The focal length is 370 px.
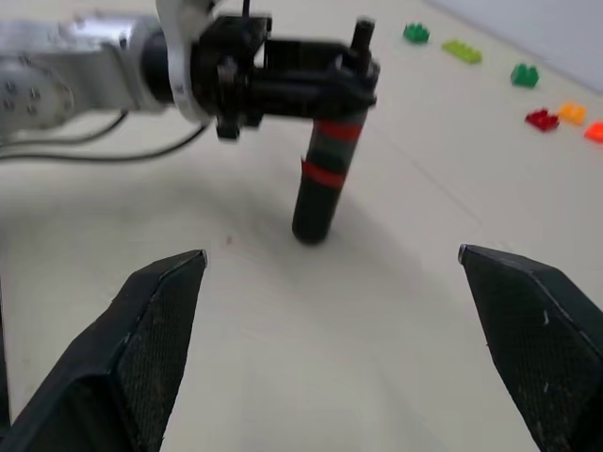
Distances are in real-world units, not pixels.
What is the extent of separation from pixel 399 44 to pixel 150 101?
517 mm

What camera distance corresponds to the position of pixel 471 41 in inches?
25.97

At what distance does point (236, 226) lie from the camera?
311 mm

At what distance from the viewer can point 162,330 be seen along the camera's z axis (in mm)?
72

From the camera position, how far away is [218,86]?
0.689 ft

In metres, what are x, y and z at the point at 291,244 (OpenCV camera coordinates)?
(-0.003, 0.016, 0.306)

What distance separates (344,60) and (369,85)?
2.0 centimetres

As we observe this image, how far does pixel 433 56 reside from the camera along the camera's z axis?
599mm

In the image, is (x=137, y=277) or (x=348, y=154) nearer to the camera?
(x=137, y=277)

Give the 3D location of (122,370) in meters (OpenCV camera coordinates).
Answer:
(-0.027, 0.023, 0.057)

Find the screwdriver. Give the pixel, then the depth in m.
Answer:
(325, 173), 0.252 m

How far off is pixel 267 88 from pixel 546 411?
0.631ft

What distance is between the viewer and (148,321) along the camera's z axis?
6.6cm

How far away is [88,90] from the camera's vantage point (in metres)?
0.225

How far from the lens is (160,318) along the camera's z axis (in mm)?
71

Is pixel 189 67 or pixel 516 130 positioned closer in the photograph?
pixel 189 67

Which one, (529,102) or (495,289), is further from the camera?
(529,102)

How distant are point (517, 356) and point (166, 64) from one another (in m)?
0.221
